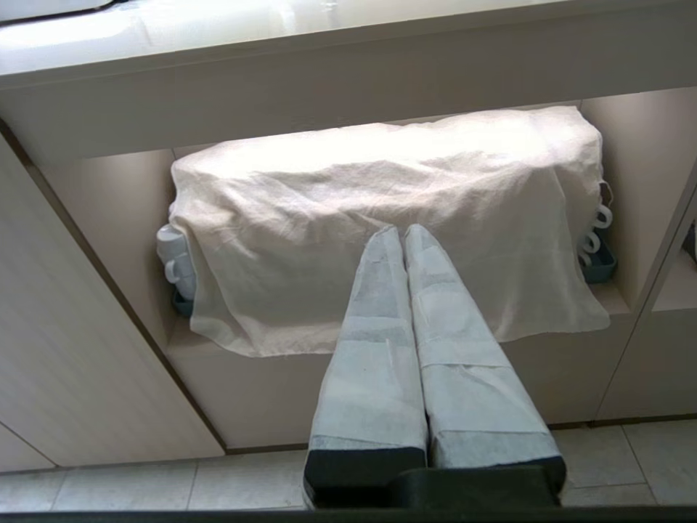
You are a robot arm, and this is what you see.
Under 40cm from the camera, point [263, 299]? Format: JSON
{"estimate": false}
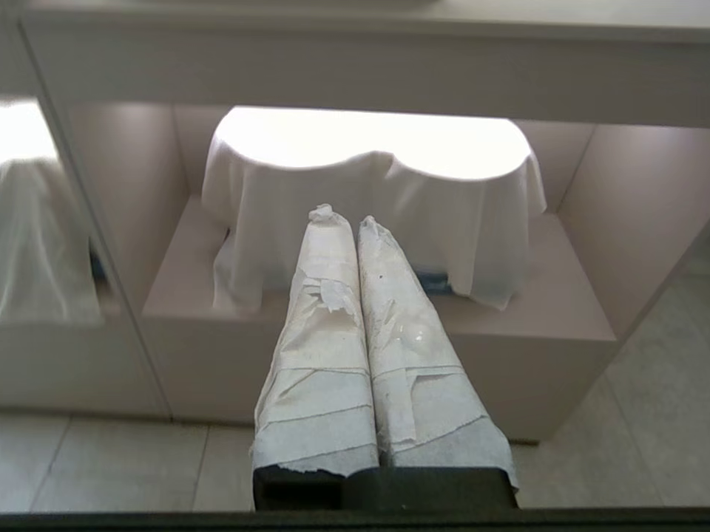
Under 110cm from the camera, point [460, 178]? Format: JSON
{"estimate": true}
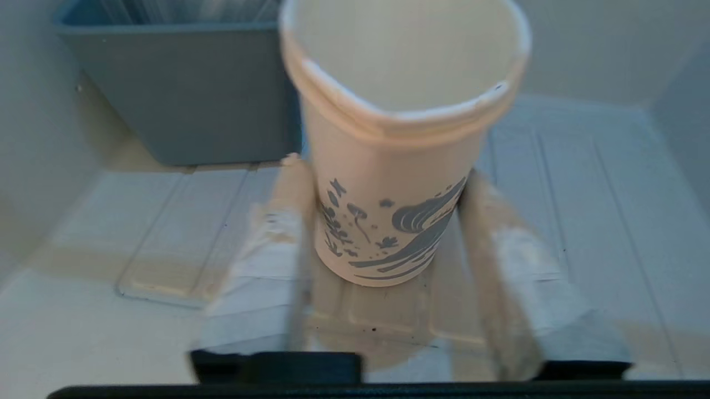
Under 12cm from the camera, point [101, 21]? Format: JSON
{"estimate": false}
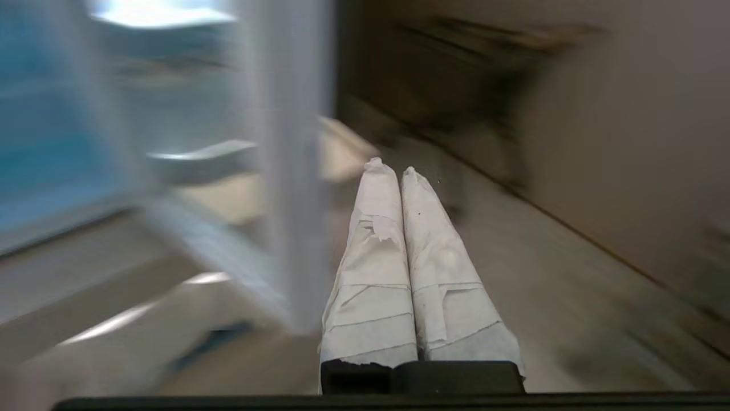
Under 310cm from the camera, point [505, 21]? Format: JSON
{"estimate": true}
